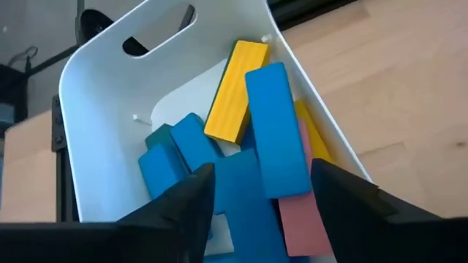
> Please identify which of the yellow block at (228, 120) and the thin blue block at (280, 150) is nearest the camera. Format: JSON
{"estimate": "thin blue block"}
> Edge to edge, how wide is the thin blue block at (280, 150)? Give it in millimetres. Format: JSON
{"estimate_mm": 25}
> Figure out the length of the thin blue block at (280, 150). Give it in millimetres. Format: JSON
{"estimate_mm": 76}
